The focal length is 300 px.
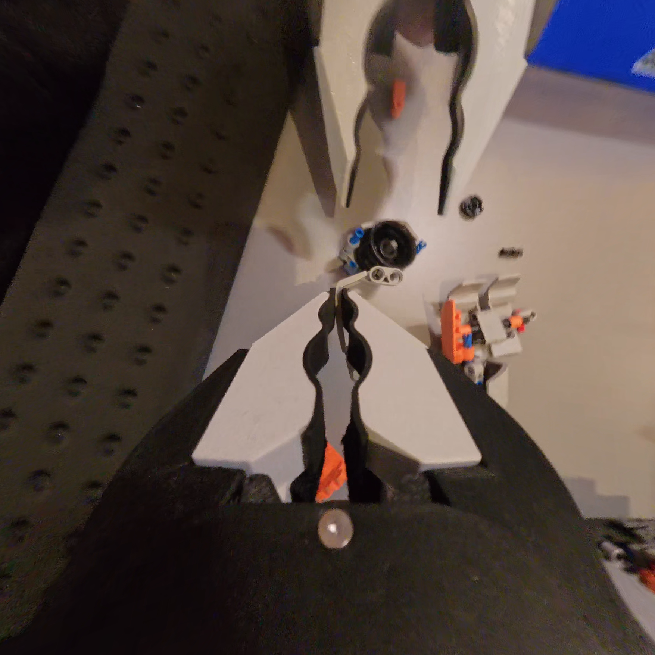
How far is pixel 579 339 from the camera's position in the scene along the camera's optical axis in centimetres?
22.2

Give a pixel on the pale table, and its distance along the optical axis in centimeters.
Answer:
[562,203], 22.9 centimeters

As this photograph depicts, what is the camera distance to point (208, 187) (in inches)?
6.61

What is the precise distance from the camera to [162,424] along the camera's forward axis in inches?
2.85

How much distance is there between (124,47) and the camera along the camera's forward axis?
0.545 ft

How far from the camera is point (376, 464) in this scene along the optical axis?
0.07 meters

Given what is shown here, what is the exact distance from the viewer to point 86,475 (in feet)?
0.49

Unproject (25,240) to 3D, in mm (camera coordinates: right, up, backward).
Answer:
(-150, 44, -156)

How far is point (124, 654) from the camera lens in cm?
4.0

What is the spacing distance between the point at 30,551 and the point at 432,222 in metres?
0.28

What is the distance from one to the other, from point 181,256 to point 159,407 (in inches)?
3.10

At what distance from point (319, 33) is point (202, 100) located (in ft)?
0.28

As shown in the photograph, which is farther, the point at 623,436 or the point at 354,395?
the point at 623,436

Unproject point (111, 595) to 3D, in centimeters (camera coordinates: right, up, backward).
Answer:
(-3.0, -3.7, -4.4)

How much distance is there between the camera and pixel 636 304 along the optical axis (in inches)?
9.16

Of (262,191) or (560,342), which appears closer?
(262,191)

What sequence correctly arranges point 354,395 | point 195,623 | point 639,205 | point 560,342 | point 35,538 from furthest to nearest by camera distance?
1. point 639,205
2. point 560,342
3. point 35,538
4. point 354,395
5. point 195,623

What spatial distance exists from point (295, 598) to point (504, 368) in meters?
0.17
